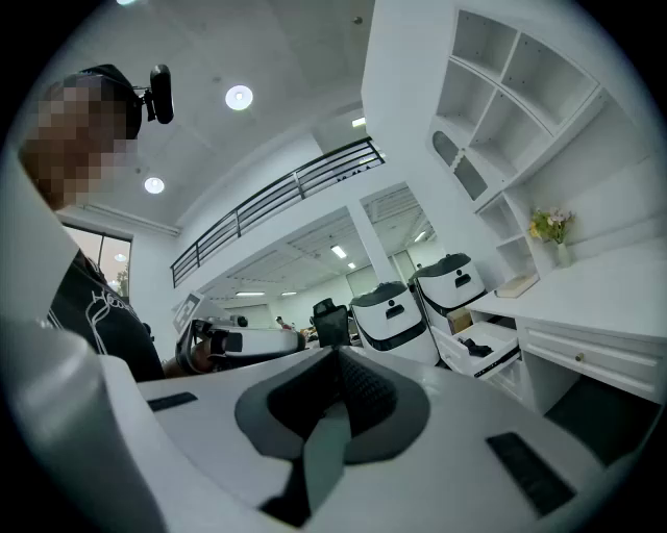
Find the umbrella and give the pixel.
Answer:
[476, 348]

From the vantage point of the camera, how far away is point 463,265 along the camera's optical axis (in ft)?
3.901

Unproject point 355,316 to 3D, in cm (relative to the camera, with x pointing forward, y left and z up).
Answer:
(144.7, -19.9, -46.4)

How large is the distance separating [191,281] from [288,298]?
9.860 ft

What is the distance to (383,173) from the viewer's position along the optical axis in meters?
2.288

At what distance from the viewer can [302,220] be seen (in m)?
2.523

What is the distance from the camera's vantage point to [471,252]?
138.5cm

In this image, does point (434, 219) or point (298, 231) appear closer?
point (434, 219)

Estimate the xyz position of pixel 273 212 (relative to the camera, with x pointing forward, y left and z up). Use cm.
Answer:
(287.9, 120.2, 108.8)

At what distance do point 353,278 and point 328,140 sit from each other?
4255 mm

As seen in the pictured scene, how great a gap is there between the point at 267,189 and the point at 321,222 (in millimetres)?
1561

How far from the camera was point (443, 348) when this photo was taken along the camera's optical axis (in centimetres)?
72.5

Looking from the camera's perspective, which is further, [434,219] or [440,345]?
[434,219]

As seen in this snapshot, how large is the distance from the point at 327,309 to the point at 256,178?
3.576 m

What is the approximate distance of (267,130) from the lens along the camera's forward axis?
9.240ft

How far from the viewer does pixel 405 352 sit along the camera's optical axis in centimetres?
118.7

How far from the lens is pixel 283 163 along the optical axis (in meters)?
3.232
